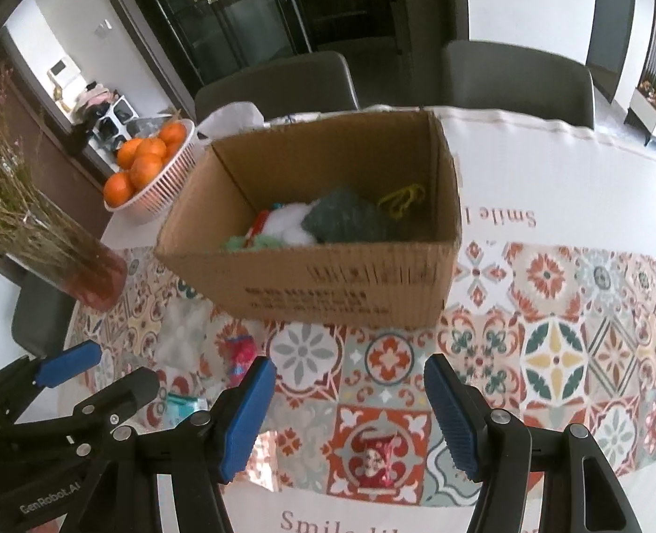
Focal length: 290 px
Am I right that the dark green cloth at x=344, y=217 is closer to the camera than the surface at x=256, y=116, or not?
Yes.
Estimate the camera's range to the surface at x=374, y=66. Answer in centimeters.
197.1 cm.
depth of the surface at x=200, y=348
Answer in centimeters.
33.9 cm.
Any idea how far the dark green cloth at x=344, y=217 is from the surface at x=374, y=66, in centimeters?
237.6 cm.
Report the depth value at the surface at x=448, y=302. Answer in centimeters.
28.6 cm.
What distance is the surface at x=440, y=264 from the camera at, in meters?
0.161 m.
